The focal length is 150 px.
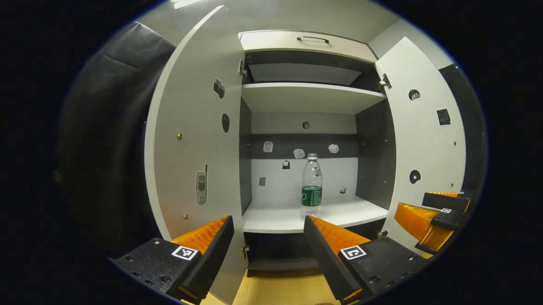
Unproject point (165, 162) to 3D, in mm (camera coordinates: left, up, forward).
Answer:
(92, -9, 102)

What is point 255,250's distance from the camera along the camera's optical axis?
429 millimetres

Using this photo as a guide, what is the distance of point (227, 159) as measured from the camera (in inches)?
10.21

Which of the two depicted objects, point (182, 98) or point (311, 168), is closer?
point (182, 98)

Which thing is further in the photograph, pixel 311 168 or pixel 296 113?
pixel 296 113

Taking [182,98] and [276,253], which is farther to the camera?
[276,253]

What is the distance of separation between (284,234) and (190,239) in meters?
0.592

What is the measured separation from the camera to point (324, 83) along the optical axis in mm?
590

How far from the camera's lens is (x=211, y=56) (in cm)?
16.2

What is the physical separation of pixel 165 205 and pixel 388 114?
0.590 meters

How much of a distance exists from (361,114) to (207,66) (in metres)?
0.630

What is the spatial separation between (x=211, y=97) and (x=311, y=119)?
19.72 inches

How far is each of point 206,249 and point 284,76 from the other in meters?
0.667

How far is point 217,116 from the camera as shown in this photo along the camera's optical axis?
21.5cm

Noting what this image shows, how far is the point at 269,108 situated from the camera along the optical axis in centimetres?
56.2

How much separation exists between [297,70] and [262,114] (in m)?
0.266

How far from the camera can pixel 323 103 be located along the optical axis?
1.608 feet

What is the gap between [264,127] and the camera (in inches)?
23.94

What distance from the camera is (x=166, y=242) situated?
6.5 cm

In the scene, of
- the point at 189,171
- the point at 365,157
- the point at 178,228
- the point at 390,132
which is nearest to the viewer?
the point at 178,228

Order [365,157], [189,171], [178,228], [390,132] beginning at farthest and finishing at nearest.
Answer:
[365,157] > [390,132] > [189,171] > [178,228]

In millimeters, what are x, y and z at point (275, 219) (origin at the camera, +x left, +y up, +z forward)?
(-14, -238, 407)

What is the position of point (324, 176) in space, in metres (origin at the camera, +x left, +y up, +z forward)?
(-0.233, -0.121, 0.601)
